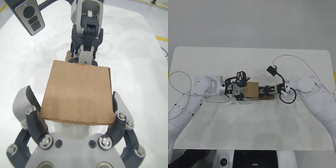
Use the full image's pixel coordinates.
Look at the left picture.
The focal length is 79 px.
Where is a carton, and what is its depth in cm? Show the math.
Location: (78, 94)
Edge pixels: (47, 83), (112, 99)
Span in pixels = sqrt((112 - 47)^2 + (99 - 83)^2) = 67 px
Actual span ≈ 8.4 cm
Depth = focal length * actual span / span in pixels = 79 * 8.4 / 67 = 9.9 cm
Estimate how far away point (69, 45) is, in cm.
23.9
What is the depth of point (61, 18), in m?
0.291
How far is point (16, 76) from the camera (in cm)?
19.0
